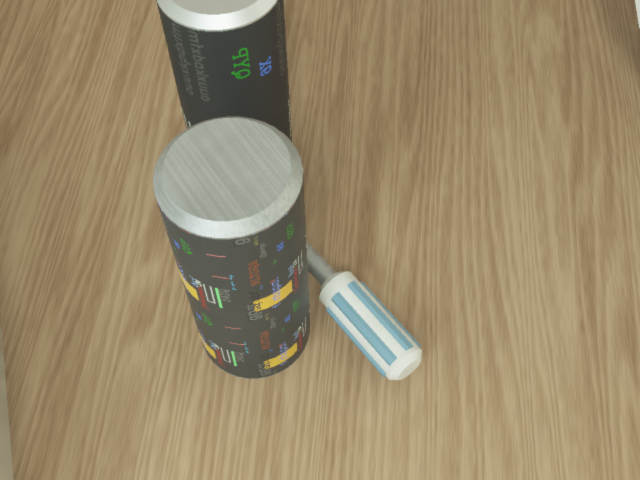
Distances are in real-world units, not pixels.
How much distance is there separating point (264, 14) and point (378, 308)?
0.14 meters

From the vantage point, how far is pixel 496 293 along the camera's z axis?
40.7cm

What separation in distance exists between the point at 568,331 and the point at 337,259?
12.0 centimetres

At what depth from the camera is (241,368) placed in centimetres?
37.0

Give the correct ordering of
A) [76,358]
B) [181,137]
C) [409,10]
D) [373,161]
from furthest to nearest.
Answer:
[409,10], [373,161], [76,358], [181,137]

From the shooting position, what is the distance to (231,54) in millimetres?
337

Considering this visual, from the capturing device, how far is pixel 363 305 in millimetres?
381

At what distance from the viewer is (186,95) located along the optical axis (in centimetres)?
36.9

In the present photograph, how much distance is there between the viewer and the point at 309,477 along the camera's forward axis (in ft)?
1.18

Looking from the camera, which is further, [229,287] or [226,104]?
[226,104]

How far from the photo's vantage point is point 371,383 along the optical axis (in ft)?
1.26

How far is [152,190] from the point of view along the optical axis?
0.44 m

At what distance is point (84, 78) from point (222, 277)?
0.797ft

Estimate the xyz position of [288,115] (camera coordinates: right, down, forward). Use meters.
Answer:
(-0.016, -0.062, 0.401)

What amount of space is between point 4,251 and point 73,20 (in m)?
0.17

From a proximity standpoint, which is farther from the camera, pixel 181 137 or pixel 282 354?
pixel 282 354

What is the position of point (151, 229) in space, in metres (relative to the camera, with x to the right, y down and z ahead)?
(-0.089, -0.006, 0.429)

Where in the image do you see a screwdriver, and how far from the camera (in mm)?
(365, 319), 378 mm
